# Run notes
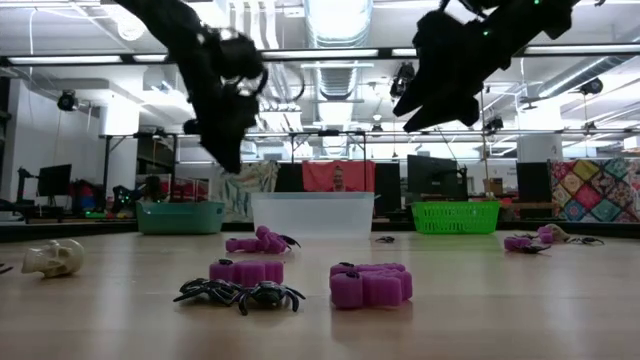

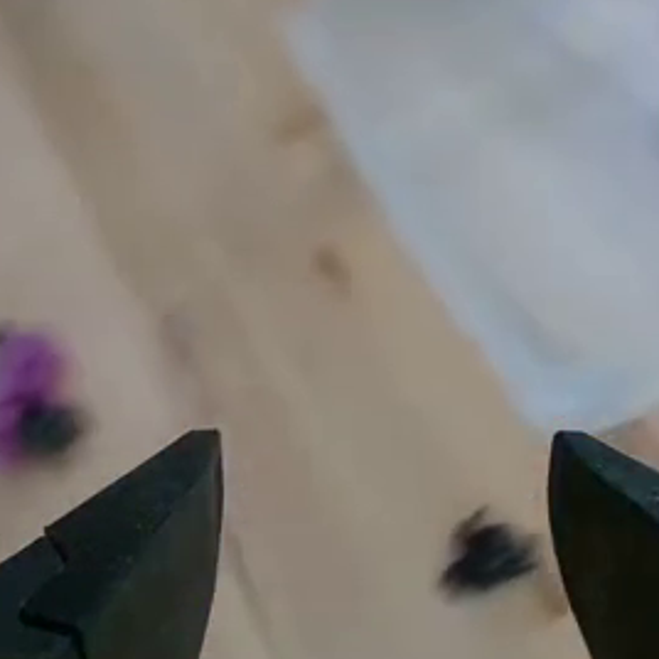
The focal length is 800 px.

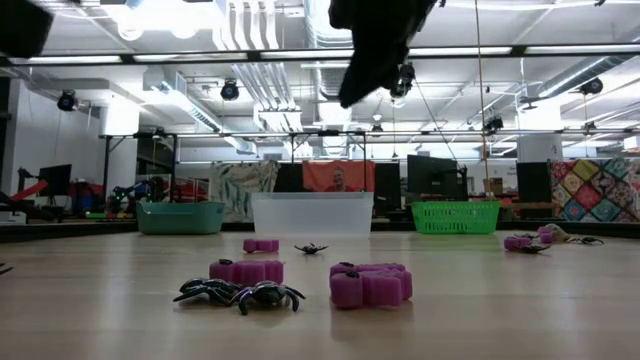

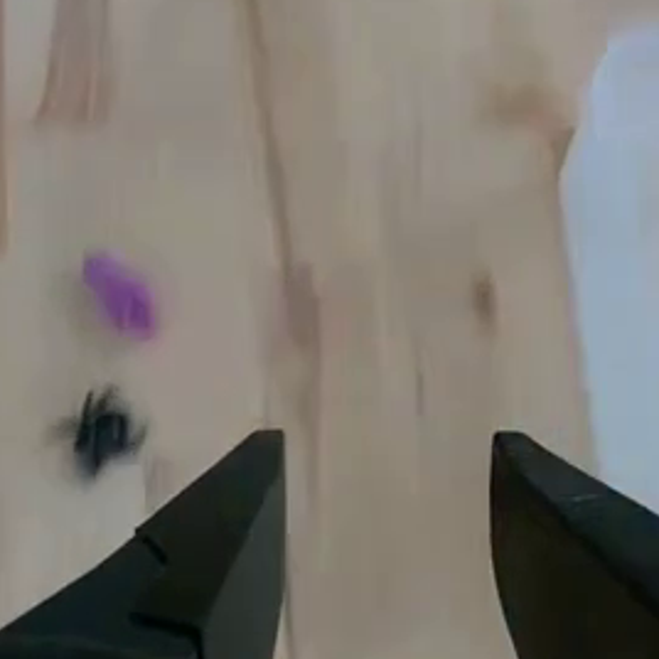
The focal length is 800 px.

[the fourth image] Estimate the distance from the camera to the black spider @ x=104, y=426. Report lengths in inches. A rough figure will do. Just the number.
11

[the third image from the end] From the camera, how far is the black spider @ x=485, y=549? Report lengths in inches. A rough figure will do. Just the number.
10

